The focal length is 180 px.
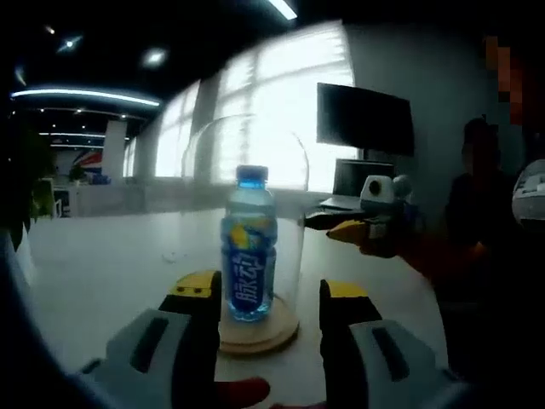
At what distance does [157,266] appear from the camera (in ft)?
1.13

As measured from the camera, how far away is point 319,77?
1347mm

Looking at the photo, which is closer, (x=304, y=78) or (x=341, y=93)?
(x=341, y=93)

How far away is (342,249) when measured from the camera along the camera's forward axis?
0.57 metres

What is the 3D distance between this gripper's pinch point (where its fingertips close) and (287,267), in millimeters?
128

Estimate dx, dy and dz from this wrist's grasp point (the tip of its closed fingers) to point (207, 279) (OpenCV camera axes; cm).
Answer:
(-3.9, -0.1, -2.7)

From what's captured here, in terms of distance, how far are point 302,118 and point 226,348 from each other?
5.278ft

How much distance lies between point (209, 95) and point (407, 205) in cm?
293.8

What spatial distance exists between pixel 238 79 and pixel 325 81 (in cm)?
127.3

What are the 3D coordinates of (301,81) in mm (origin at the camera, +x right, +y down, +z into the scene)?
(243, -1122, 1454)

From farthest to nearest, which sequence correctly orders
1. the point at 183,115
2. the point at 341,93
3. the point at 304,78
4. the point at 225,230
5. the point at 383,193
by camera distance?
the point at 183,115, the point at 304,78, the point at 341,93, the point at 383,193, the point at 225,230

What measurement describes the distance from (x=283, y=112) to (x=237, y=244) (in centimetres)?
164.3

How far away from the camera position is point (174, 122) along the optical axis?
3054 millimetres

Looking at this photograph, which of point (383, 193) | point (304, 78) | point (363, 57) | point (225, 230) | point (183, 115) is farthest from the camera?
point (183, 115)

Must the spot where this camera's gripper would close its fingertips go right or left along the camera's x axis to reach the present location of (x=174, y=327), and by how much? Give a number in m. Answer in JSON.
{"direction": "left", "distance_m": 0.038}

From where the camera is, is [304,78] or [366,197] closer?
[366,197]

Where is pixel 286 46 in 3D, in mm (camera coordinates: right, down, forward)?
(126, -1764, 1535)

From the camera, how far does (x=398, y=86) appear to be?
93.0cm

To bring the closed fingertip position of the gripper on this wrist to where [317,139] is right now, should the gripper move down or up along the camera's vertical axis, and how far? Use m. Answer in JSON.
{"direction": "up", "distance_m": 0.366}

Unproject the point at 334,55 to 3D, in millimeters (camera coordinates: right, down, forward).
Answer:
(550, -1340, 1231)

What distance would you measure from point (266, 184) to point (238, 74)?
2.48 m

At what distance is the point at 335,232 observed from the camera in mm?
218

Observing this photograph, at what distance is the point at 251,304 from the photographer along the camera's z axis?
8.00 inches

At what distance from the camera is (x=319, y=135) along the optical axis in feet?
2.96

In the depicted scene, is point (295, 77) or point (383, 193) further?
point (295, 77)

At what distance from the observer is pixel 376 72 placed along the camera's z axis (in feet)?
3.35

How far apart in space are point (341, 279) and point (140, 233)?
2.251 feet
